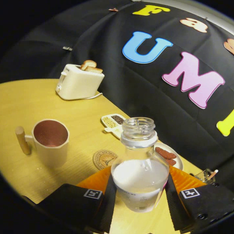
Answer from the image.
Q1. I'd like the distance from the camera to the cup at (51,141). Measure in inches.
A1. 9.2in.

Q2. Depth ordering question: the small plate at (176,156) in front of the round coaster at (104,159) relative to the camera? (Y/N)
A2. N.

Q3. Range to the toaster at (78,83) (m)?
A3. 0.428m.

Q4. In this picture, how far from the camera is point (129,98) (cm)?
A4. 68.7cm.

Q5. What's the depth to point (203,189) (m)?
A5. 0.045m.

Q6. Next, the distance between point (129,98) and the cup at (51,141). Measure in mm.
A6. 560mm.

